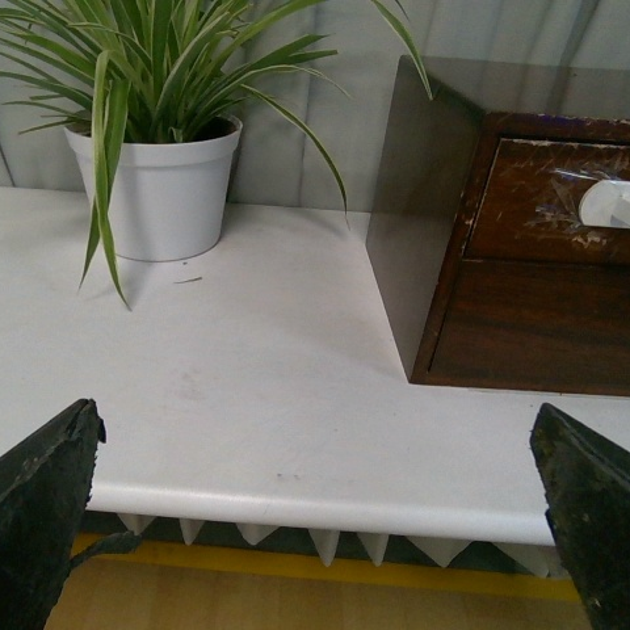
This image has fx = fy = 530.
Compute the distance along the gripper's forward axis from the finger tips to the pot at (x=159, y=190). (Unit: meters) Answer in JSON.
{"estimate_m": 0.419}
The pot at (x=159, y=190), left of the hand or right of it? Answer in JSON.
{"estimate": "left"}
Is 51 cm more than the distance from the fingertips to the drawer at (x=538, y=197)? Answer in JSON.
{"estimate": true}
